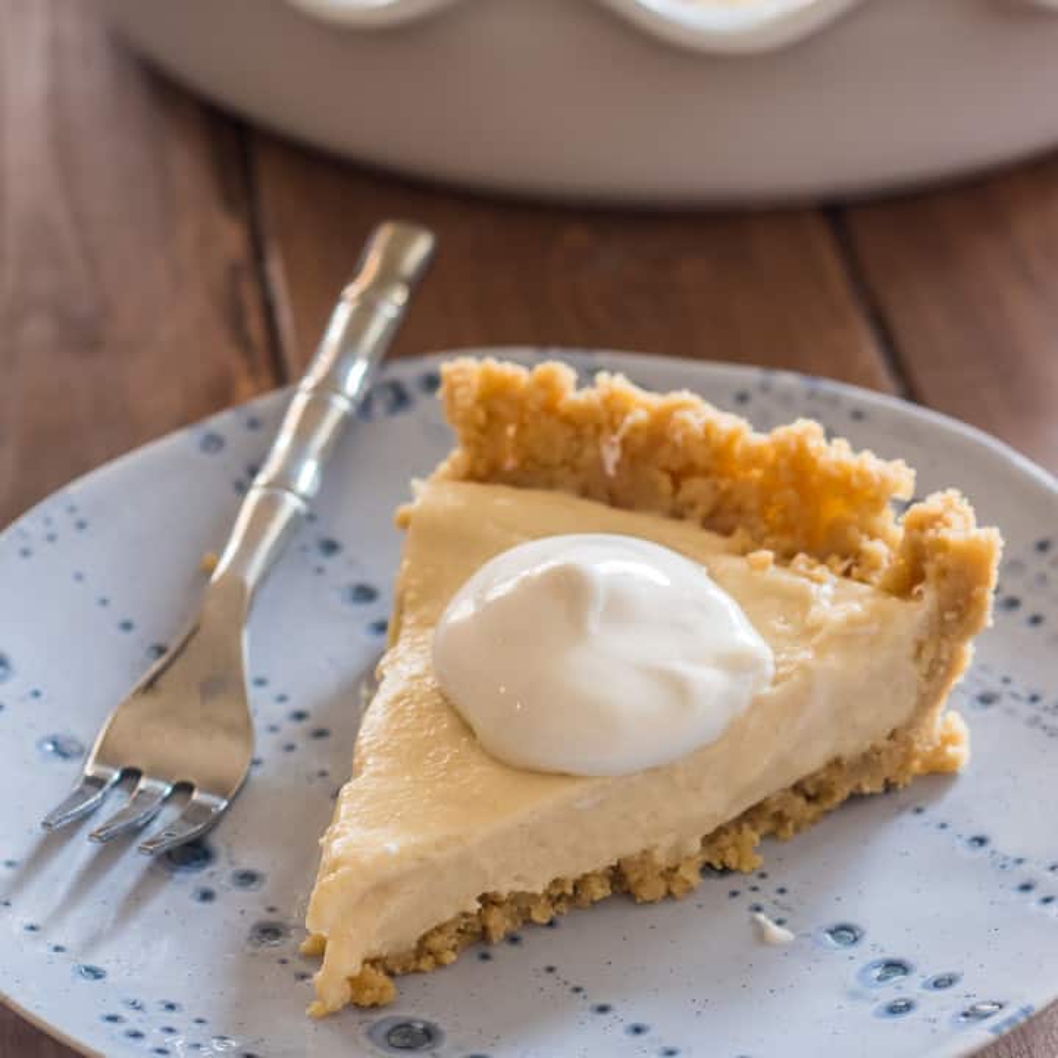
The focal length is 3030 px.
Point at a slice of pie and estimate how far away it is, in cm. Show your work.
Position in the image: (711, 801)
Edges: (312, 901), (911, 472)
Size in the image = √((911 - 312)² + (901 - 472)²) = 737 px
Actual size ≈ 11.8 cm
Distance from the camera = focal length × actual size / size in the image = 3030 × 11.8 / 737 = 48.5 cm
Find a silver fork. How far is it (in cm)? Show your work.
Position in the image: (210, 650)
Edges: (109, 839), (409, 227)
Size in the image = √((409 - 109)² + (839 - 227)²) = 682 px
Actual size ≈ 11.5 cm
Distance from the camera = focal length × actual size / size in the image = 3030 × 11.5 / 682 = 51.1 cm
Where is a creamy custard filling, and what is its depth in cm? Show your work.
Position in the image: (563, 820)
Edges: (325, 838), (920, 600)
Size in the image = √((920 - 325)² + (838 - 600)²) = 641 px
Actual size ≈ 10.0 cm
Distance from the camera = focal length × actual size / size in the image = 3030 × 10.0 / 641 = 47.3 cm
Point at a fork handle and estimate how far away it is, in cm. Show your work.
Position in the image: (325, 398)
Edges: (237, 578), (413, 225)
Size in the image = √((413 - 237)² + (578 - 225)²) = 394 px
Actual size ≈ 7.2 cm
Distance from the camera = focal length × actual size / size in the image = 3030 × 7.2 / 394 = 55.4 cm
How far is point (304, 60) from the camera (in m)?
0.617
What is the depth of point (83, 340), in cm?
62.4
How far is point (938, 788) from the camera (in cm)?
48.8
